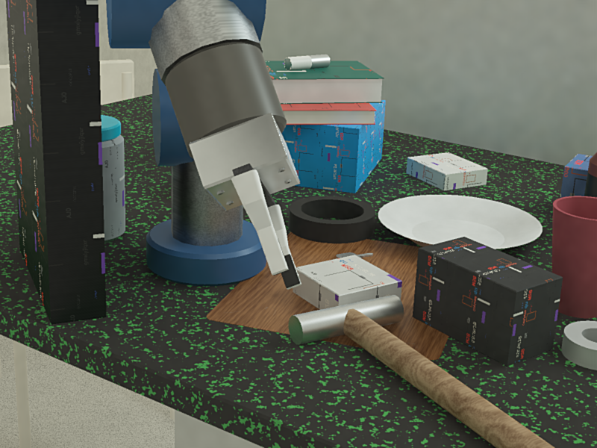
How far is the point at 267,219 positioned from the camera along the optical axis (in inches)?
24.76

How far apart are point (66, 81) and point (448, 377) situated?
0.404 metres

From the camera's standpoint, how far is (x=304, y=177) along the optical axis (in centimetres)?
133.7

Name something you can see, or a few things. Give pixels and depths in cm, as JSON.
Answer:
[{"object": "box", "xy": [344, 282], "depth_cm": 96.6}, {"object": "plate", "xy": [460, 220], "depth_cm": 122.6}]

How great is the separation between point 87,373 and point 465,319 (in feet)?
6.612

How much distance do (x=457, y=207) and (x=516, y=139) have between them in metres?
0.338

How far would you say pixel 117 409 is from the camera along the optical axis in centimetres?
257.8

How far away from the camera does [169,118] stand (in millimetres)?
958

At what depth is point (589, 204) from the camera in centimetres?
100.0

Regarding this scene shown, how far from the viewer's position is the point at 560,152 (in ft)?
4.915

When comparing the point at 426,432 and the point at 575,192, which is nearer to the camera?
the point at 426,432

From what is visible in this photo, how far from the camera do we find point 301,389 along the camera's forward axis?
32.31 inches

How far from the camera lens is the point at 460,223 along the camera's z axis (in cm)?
121.5

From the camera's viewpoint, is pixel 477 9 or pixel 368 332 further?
pixel 477 9

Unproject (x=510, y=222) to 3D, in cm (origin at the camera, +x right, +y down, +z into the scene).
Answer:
(25.7, -0.2, 120.2)

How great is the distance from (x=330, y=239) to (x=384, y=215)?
0.083 metres

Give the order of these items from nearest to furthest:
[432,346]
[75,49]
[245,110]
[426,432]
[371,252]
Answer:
[245,110] → [426,432] → [75,49] → [432,346] → [371,252]

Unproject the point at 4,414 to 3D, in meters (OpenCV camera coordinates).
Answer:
(-0.749, 0.484, 2.534)
